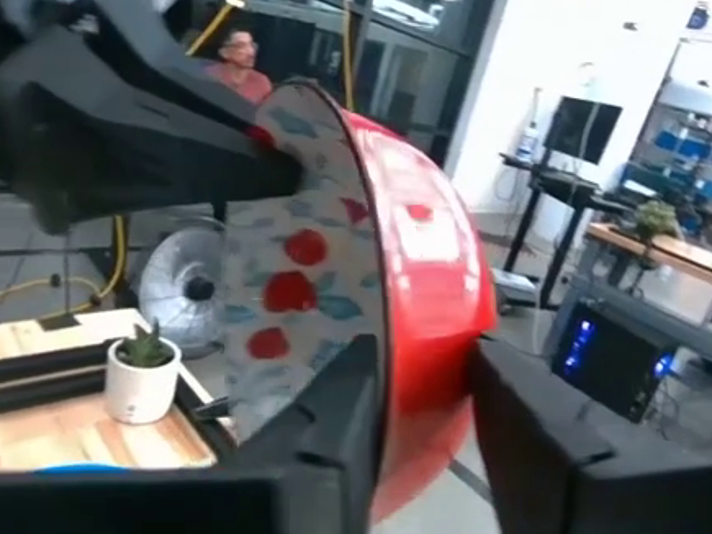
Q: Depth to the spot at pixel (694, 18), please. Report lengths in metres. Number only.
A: 3.855
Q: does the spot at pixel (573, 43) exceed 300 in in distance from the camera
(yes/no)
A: no
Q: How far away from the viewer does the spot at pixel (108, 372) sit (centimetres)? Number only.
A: 60.9
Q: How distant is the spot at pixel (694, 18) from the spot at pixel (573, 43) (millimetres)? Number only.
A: 867
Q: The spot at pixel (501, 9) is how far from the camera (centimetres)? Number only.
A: 445.3
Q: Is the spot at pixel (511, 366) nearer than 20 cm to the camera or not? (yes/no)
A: yes
